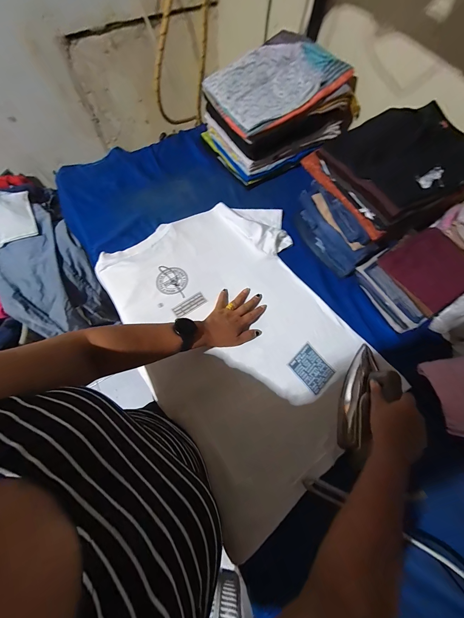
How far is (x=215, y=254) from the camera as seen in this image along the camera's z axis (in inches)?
24.62

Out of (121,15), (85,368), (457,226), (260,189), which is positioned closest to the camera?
(85,368)

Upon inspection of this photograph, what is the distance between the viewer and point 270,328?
1.859 feet

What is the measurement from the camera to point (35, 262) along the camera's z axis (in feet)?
2.604

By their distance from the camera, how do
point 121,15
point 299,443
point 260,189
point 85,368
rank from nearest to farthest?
1. point 85,368
2. point 299,443
3. point 260,189
4. point 121,15

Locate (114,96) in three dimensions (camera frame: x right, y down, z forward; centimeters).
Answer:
(-52.2, -94.3, 113.4)

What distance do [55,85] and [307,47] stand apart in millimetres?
921

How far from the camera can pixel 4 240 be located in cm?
78.6

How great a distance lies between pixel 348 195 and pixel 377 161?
0.259 feet

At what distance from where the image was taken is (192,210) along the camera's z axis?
68.9 centimetres

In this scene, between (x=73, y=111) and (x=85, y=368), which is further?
(x=73, y=111)

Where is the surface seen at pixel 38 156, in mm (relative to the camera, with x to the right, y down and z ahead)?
(-923, -727, 1217)

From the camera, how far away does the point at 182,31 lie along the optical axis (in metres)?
1.036

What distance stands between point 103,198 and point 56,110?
0.694 metres

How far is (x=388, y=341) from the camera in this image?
1.909 ft

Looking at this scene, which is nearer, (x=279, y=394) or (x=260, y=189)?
(x=279, y=394)

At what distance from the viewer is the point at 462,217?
530mm

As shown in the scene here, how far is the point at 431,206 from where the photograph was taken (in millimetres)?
525

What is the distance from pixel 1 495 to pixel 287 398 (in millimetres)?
428

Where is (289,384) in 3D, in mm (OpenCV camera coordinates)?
(116, 152, 514)

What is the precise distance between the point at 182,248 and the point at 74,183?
1.340ft

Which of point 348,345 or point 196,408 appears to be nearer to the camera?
point 196,408

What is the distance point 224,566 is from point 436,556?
1.974 feet
